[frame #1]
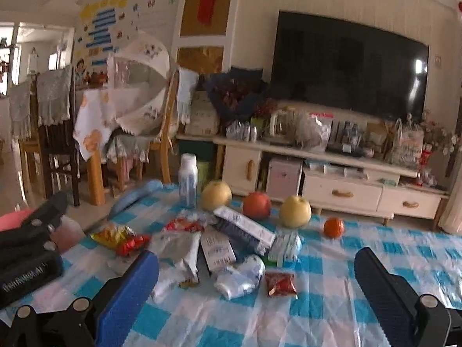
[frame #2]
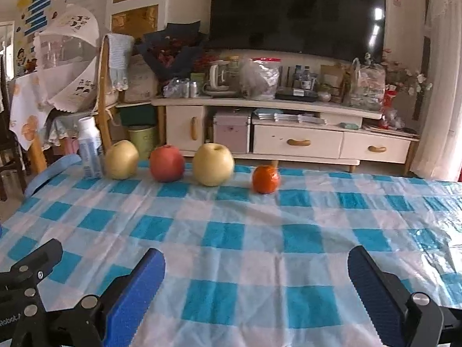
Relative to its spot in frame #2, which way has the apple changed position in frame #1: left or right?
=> Right
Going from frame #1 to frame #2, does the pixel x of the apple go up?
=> No
